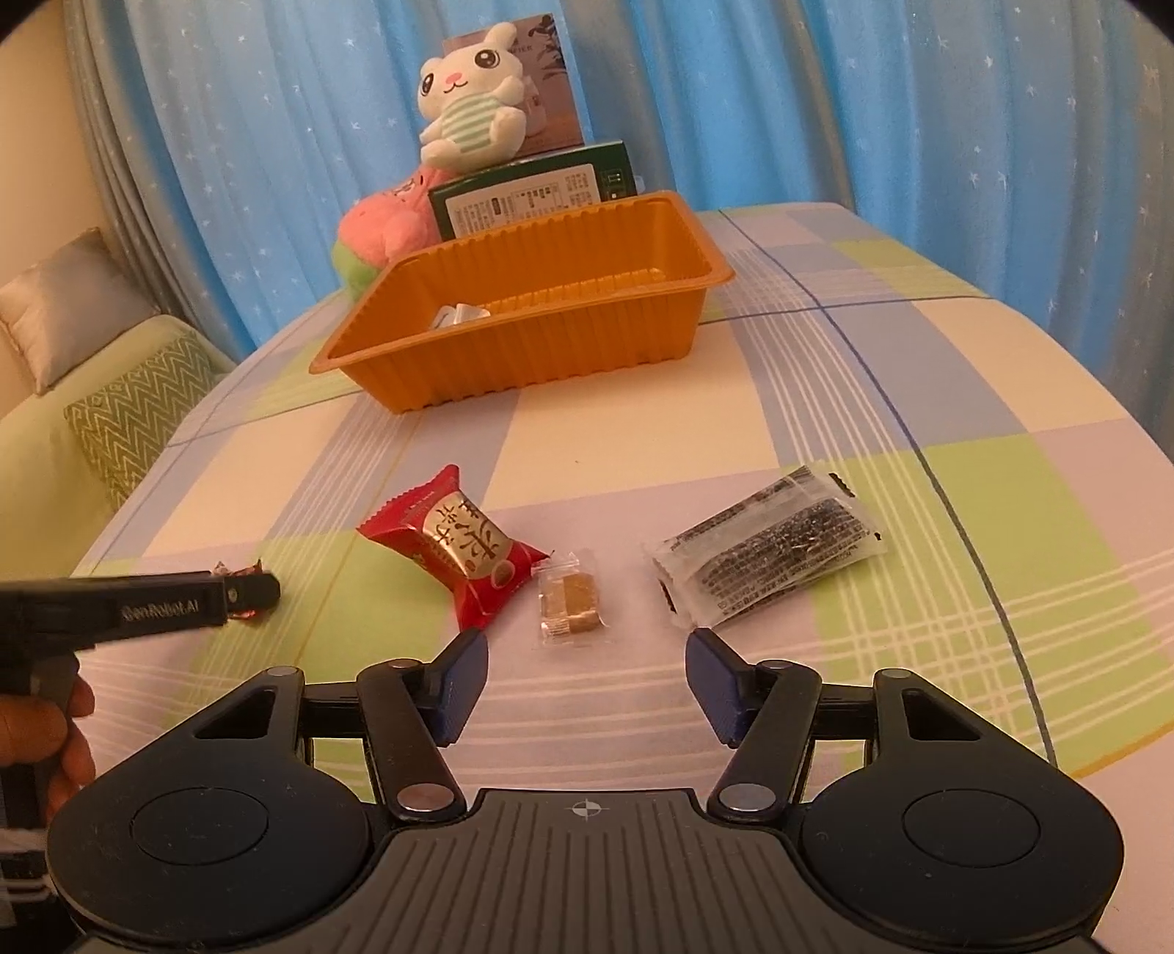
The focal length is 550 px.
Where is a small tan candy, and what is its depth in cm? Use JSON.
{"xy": [569, 599], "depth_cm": 19.9}
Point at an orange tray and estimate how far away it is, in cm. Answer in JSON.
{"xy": [529, 360], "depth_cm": 33.5}
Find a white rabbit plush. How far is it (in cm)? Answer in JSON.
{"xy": [469, 96], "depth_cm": 43.8}
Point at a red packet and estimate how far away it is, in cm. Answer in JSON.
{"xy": [456, 547], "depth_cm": 20.6}
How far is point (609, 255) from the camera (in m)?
0.447
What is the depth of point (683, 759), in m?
0.154
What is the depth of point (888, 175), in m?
0.615
